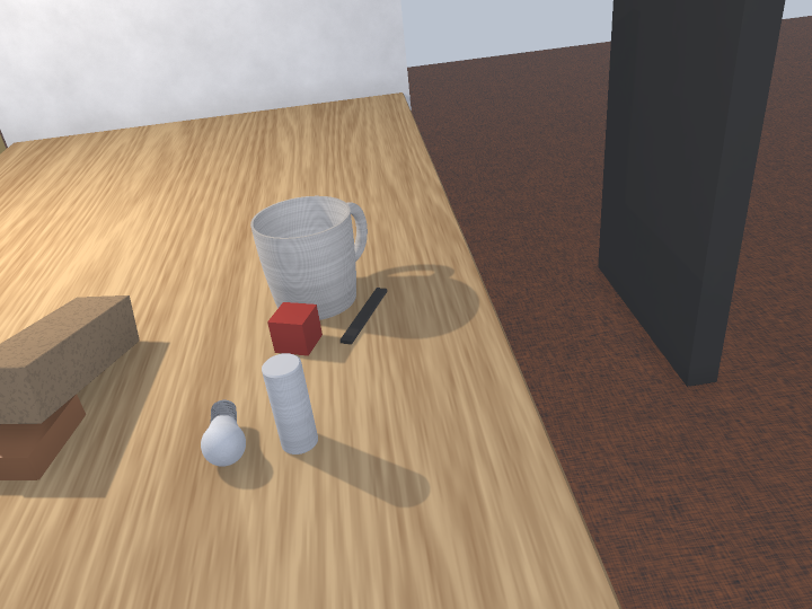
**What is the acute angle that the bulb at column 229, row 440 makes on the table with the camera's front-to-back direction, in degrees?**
9

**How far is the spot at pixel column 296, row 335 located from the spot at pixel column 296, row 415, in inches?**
4.4

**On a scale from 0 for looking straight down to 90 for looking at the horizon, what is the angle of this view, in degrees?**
58

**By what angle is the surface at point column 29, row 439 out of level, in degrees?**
0

